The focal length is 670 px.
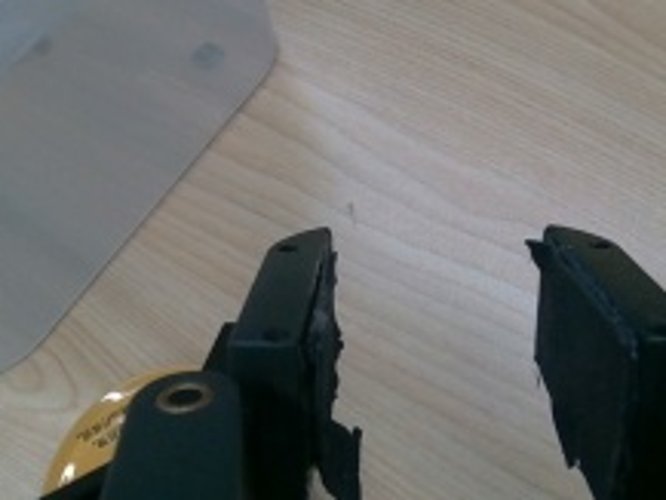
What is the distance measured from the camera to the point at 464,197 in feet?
0.749

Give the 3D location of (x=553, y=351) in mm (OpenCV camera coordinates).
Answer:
(31, 14, 93)

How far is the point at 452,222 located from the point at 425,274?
0.021m

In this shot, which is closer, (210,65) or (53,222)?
(53,222)

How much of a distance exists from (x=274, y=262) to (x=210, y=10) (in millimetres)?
144

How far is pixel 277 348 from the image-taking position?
0.073 m

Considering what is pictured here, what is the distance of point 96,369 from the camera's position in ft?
0.719

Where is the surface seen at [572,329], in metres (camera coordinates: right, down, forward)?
(0.031, 0.010, 0.086)

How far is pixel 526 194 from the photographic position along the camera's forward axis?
0.742ft

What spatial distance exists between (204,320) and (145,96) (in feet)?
0.239

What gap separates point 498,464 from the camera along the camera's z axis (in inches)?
7.48

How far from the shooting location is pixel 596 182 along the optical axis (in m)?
0.225

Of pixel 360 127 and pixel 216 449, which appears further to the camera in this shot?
pixel 360 127

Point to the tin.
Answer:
(112,437)

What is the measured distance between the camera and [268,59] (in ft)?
0.843

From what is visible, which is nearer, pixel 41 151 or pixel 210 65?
pixel 41 151

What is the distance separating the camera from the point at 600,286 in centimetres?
8.0

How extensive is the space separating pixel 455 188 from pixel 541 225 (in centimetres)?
3.2
